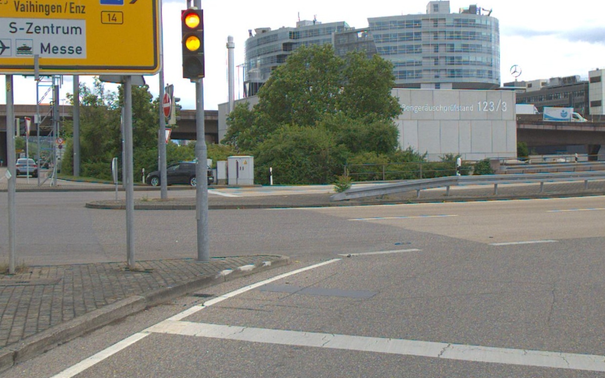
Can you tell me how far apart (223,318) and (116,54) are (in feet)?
13.5

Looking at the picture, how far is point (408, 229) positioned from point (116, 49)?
28.2 feet

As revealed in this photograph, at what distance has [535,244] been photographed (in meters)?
14.0

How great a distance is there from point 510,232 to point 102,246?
7.99 meters

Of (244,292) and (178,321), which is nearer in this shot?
(178,321)

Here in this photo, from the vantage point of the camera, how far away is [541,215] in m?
20.0

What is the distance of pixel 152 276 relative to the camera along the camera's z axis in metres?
9.50

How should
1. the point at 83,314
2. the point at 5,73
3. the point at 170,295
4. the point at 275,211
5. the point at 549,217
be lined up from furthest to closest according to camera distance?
1. the point at 275,211
2. the point at 549,217
3. the point at 5,73
4. the point at 170,295
5. the point at 83,314

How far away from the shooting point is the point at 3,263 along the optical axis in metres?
11.8

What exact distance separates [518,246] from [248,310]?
724 cm

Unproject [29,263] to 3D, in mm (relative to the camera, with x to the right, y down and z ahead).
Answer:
(-4031, 1043, 11857)

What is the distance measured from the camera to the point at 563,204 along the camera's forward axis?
2420 cm

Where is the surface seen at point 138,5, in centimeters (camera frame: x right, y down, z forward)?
(-208, -222, 1009)

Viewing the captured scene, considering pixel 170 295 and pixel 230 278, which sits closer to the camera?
pixel 170 295

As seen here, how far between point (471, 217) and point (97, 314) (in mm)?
14105

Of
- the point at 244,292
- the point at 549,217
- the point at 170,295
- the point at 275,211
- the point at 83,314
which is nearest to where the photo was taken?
the point at 83,314

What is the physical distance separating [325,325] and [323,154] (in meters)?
44.0

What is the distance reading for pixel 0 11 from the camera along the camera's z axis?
31.6 feet

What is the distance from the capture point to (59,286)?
911 centimetres

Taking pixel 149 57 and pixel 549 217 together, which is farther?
pixel 549 217

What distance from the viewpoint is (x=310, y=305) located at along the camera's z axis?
8.26m

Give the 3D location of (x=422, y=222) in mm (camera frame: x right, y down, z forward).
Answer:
(2785, 735, 18634)

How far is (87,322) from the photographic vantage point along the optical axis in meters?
6.72
